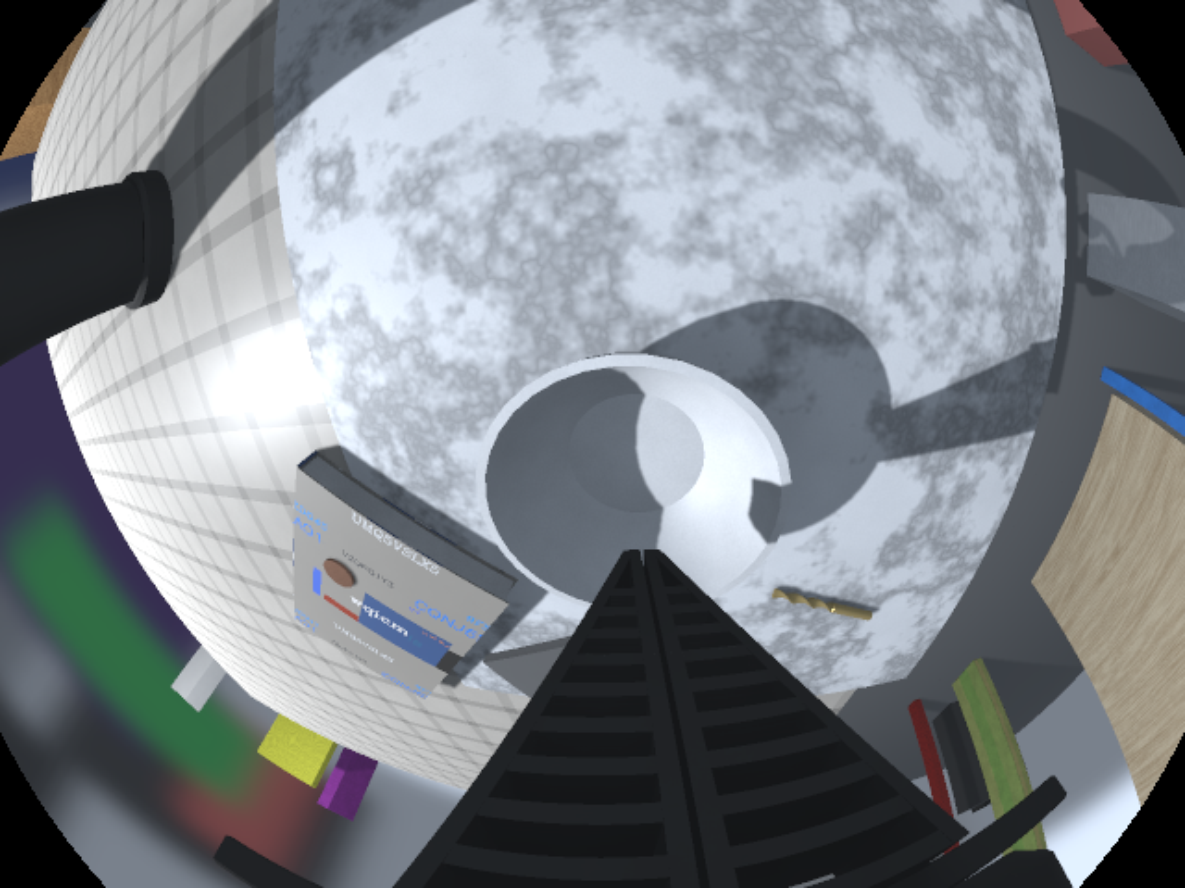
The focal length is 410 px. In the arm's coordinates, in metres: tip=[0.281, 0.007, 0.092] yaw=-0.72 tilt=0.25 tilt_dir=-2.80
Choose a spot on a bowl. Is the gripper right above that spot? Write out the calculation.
Bowl: pixel (632, 474)
Going straight down, the gripper lands at: (646, 482)
Gap right in the image ≈ -0.005 m
Gap up in the image ≈ 0.003 m
Image right, in the arm's axes = (cos(yaw), sin(yaw)) = (cos(-0.72), sin(-0.72)) = (0.752, -0.659)
Image up, in the arm's axes = (-sin(yaw), cos(yaw)) = (0.659, 0.752)
Move = gap right · image right + gap up · image up = -0.005 · (0.752, -0.659) + 0.003 · (0.659, 0.752) = (-0.002, 0.006) m
Target = tip + move = (0.281, 0.007) + (-0.002, 0.006) = (0.279, 0.013) m
Distance to move = √((-0.002)² + 0.006²) = 0.006 m
Lined up (within 0.02 m)? 0.006 < 0.02, so yes
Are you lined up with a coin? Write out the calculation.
Coin: pixel (339, 572)
Going straight down, the gripper lands at: (646, 482)
Gap right in the image ≈ -0.160 m
Gap up in the image ≈ -0.065 m
Image right, in the arm's axes = (cos(yaw), sin(yaw)) = (cos(-0.72), sin(-0.72)) = (0.752, -0.659)
Image up, in the arm's axes = (-sin(yaw), cos(yaw)) = (0.659, 0.752)
Move = gap right · image right + gap up · image up = -0.160 · (0.752, -0.659) + (-0.065) · (0.659, 0.752) = (-0.163, 0.057) m
Target = tip + move = (0.281, 0.007) + (-0.163, 0.057) = (0.118, 0.064) m
Distance to move = √((-0.163)² + 0.057²) = 0.173 m
Lined up (within 0.02 m)? 0.173 ≥ 0.02, so no
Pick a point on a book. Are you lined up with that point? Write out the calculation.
Book: pixel (395, 581)
Going straight down, the gripper lands at: (646, 482)
Gap right in the image ≈ -0.121 m
Gap up in the image ≈ -0.064 m
Image right, in the arm's axes = (cos(yaw), sin(yaw)) = (cos(-0.72), sin(-0.72)) = (0.752, -0.659)
Image up, in the arm's axes = (-sin(yaw), cos(yaw)) = (0.659, 0.752)
Move = gap right · image right + gap up · image up = -0.121 · (0.752, -0.659) + (-0.064) · (0.659, 0.752) = (-0.133, 0.032) m
Target = tip + move = (0.281, 0.007) + (-0.133, 0.032) = (0.148, 0.039) m
Distance to move = √((-0.133)² + 0.032²) = 0.137 m
Lined up (within 0.02 m)? 0.137 ≥ 0.02, so no
